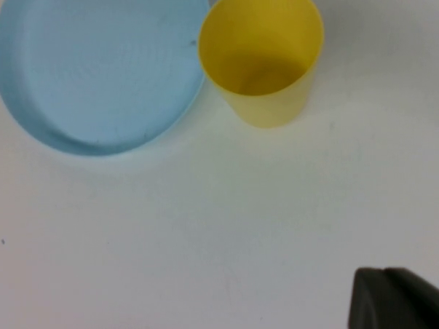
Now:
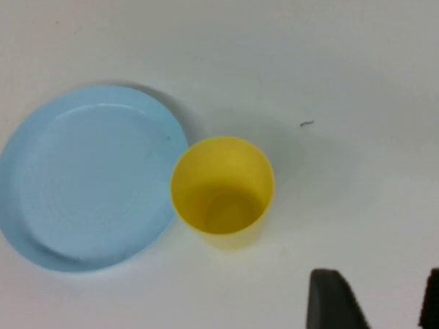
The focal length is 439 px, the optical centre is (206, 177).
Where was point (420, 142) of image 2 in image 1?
out of view
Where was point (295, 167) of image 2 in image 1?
[342, 37]
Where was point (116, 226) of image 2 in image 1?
[137, 108]
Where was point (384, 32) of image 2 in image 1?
out of view
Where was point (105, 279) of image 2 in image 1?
[128, 165]
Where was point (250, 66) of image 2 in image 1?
out of view
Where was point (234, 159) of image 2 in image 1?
[274, 15]
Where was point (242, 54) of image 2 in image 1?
out of view
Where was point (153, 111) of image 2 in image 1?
out of view
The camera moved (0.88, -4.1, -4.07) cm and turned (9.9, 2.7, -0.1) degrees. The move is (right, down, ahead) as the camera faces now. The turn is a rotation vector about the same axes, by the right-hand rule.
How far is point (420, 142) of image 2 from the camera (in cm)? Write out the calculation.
In image 1: out of view, so can't triangulate
Depth by eye ≈ 42.7 cm
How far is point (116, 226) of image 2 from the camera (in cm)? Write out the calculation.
In image 1: (137, 108)
Lens distortion: small
Without the rotation = (137, 108) rotated by (-9.9, -2.7, 0.1) degrees = (117, 184)
Shift in y = 184 − 226 = -42 px
Pixels from centre = 184 − 177 = 7 px
Depth = (focal length × move down − pixels from centre × move ahead) ÷ shift = (439 × (-4.1) − 7 × (-4.07)) ÷ (-42) = (-1799.9 − (-28.49)) ÷ (-42) = -1771.41 ÷ (-42) = 42.2 cm
